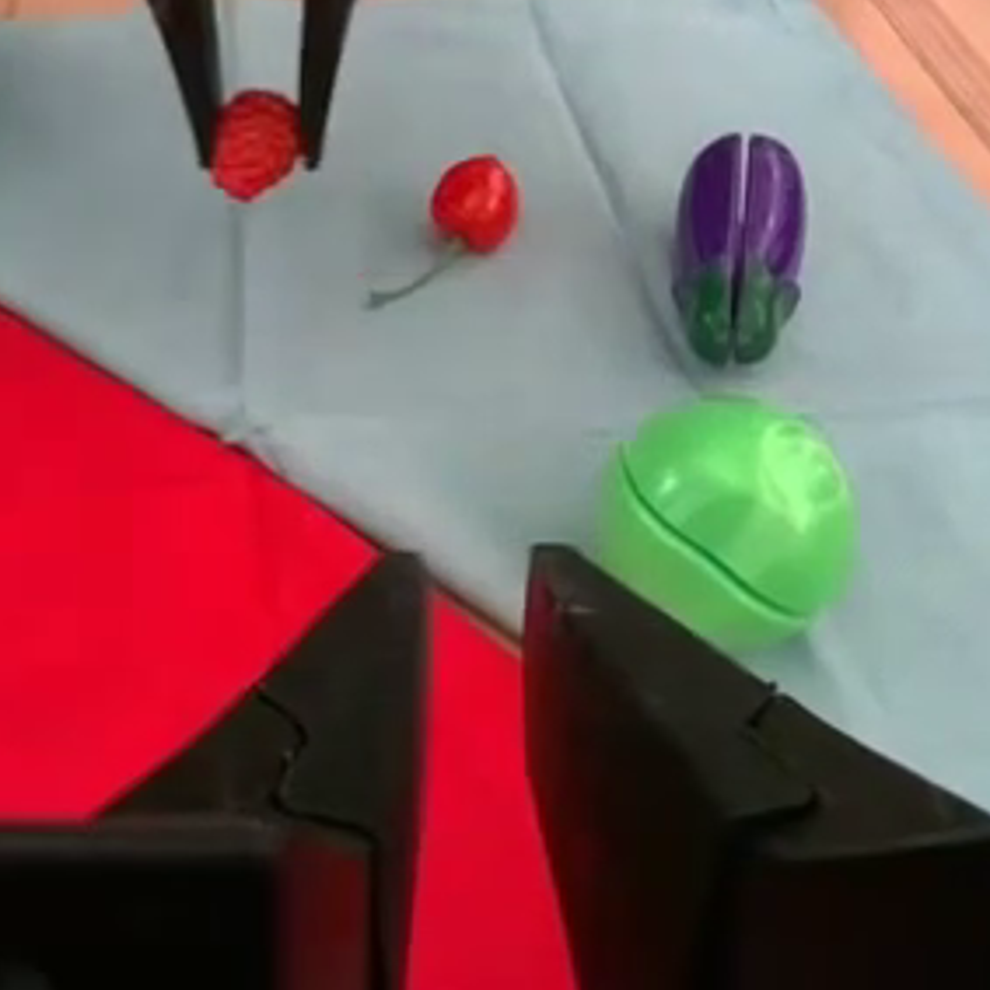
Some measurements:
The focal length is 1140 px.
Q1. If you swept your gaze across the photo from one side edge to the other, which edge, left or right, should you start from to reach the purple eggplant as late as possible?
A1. left

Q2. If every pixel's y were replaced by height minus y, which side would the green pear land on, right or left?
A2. right

